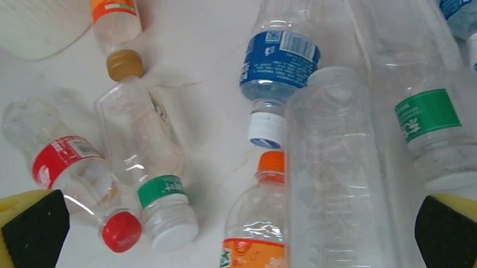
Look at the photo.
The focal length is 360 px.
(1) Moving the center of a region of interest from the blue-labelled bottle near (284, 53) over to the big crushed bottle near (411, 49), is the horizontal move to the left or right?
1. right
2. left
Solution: 1. right
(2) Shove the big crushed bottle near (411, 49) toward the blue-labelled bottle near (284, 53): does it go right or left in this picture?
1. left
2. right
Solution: 1. left
